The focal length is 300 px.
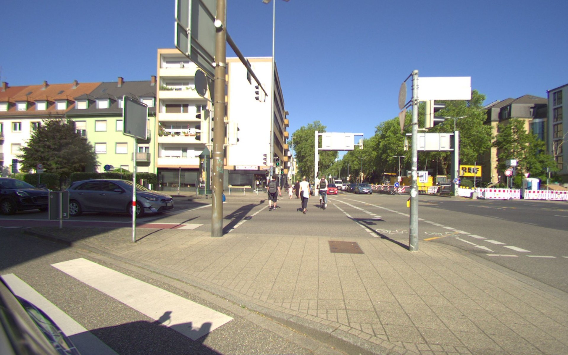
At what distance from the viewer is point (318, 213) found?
1309 centimetres

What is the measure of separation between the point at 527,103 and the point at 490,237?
66.1m

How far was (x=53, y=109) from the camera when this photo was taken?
4215 centimetres

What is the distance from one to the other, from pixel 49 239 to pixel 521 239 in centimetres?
1137

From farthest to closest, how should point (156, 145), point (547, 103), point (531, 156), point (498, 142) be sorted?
1. point (547, 103)
2. point (498, 142)
3. point (531, 156)
4. point (156, 145)

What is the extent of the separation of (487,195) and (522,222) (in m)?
20.9

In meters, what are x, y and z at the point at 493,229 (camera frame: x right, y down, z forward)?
(6.35, 1.53, 8.77)

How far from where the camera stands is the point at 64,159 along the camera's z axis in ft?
119

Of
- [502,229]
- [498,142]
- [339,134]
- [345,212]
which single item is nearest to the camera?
[502,229]

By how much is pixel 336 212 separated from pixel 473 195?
892 inches

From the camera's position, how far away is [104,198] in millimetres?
11335

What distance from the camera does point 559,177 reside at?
146 feet

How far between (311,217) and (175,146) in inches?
1249

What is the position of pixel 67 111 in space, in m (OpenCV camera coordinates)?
(-29.60, -8.72, 41.07)

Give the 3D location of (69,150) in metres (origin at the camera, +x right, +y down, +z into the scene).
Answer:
(-25.88, -3.07, 36.27)

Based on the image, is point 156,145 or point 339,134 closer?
point 339,134

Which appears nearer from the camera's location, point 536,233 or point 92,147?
point 536,233

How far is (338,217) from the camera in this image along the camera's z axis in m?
11.6

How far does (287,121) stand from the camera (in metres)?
68.0

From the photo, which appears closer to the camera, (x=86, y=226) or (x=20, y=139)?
(x=86, y=226)

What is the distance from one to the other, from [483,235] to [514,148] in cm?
5166

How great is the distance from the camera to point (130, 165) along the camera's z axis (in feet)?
129

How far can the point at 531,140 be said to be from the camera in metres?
45.7
